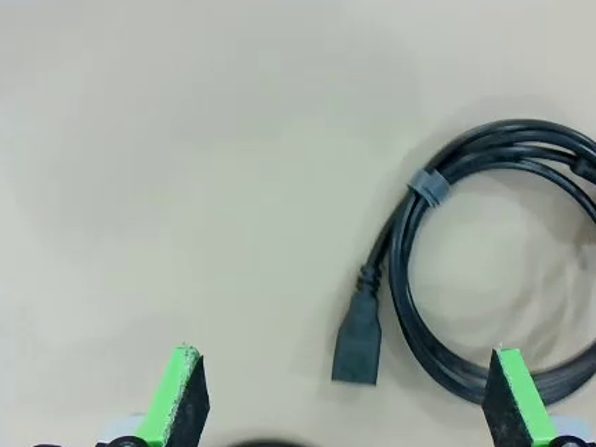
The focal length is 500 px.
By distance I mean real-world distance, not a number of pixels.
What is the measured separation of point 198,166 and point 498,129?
161 mm

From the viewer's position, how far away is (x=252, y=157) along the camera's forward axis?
265mm

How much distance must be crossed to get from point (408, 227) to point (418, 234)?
0.045 ft

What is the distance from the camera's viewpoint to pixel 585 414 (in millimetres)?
255

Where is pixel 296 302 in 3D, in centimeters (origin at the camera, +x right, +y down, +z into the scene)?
(-0.1, 4.1, 26.1)

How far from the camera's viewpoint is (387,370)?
25.9 cm

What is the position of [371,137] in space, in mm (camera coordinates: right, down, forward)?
(39, -46, 264)

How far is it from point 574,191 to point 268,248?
16.9 centimetres

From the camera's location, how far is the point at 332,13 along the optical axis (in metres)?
0.267

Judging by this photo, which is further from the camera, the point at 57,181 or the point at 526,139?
the point at 57,181

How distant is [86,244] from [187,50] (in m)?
0.122

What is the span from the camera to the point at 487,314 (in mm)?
259

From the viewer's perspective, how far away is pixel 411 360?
0.259 meters

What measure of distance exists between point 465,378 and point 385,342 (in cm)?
4.7

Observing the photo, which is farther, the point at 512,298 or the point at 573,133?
the point at 512,298

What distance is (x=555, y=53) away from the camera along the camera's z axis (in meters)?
0.264

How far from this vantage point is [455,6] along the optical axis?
26.6 centimetres

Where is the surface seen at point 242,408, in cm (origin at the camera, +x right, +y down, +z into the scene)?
(-3.1, 10.1, 26.0)

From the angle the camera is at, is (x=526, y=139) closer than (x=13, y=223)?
Yes

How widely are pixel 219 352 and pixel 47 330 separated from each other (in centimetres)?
10.5

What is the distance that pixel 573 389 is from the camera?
0.746 ft
